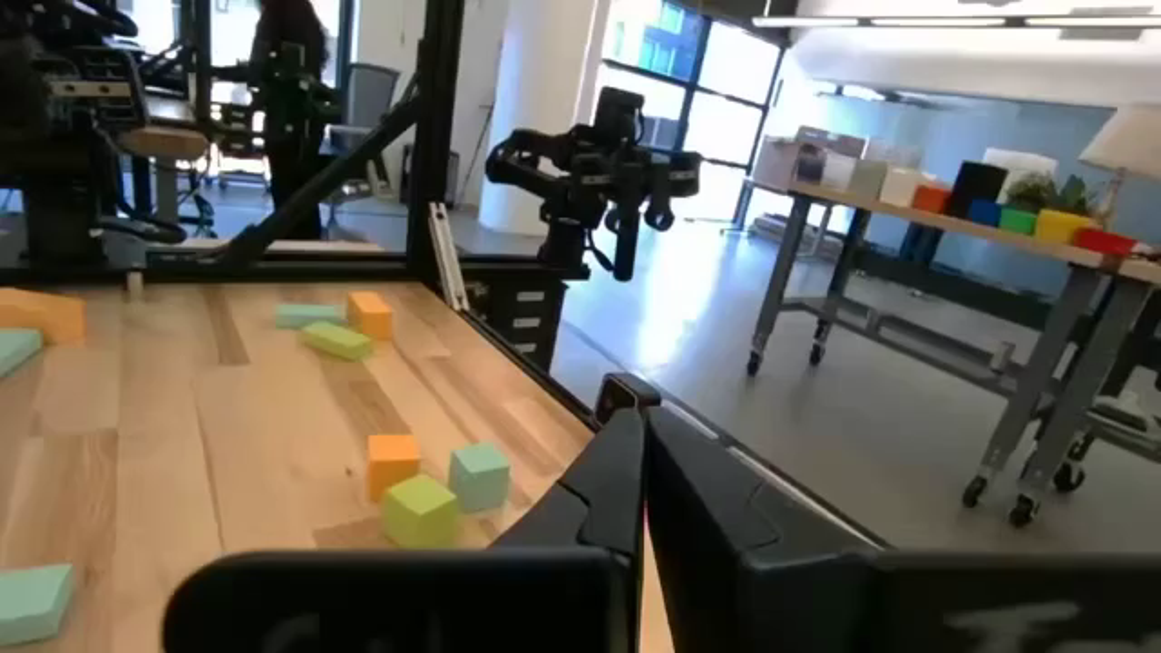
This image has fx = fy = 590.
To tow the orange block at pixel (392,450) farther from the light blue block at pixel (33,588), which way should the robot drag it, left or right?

Right.

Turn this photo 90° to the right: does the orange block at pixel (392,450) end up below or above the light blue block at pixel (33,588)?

Below.

